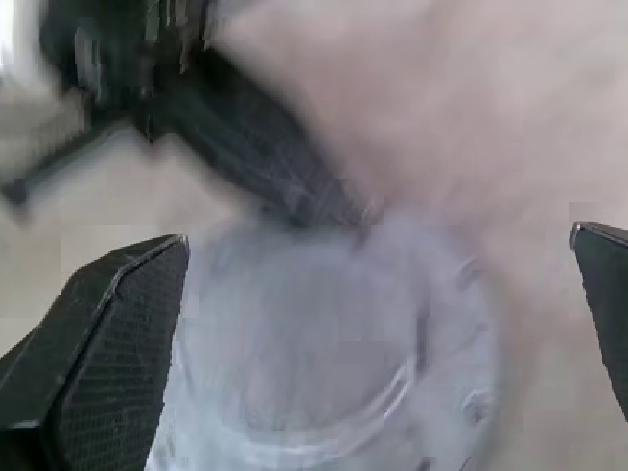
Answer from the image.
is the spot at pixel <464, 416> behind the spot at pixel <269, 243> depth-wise Nope
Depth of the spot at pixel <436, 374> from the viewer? 159 mm
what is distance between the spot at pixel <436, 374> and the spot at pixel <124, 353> 106 mm
